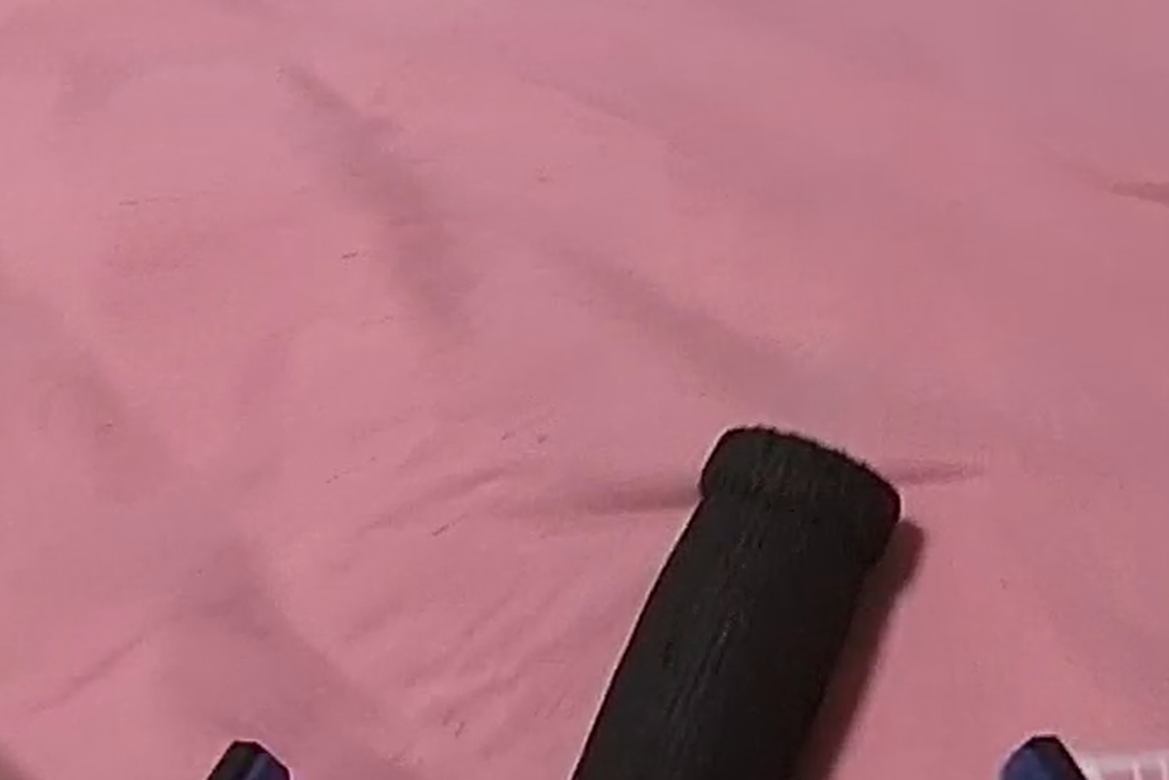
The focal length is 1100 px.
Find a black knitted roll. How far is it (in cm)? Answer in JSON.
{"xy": [716, 697], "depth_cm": 15.9}
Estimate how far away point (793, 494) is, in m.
0.165
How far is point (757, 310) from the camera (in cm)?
21.9
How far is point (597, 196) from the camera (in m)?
0.242
